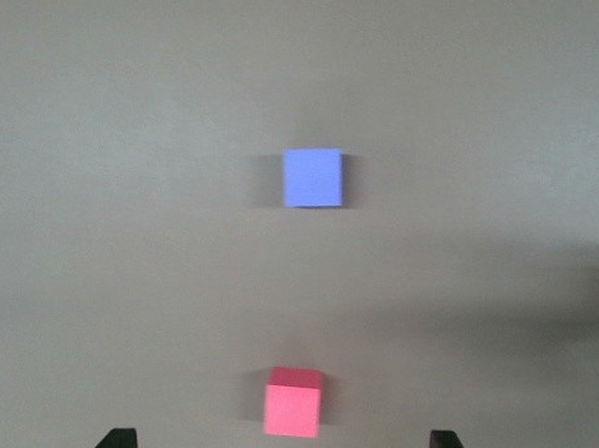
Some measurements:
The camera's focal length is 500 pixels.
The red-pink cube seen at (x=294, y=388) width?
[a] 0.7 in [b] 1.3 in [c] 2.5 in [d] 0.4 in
[c] 2.5 in
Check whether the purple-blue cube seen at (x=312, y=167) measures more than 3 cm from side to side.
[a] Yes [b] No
[a] Yes
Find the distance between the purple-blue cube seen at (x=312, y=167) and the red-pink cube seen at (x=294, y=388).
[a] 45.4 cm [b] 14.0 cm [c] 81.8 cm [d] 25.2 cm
[d] 25.2 cm
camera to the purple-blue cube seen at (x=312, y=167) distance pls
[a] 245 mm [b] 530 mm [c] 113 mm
[b] 530 mm
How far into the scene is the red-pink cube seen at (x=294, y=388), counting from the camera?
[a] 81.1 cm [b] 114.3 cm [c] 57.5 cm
[c] 57.5 cm
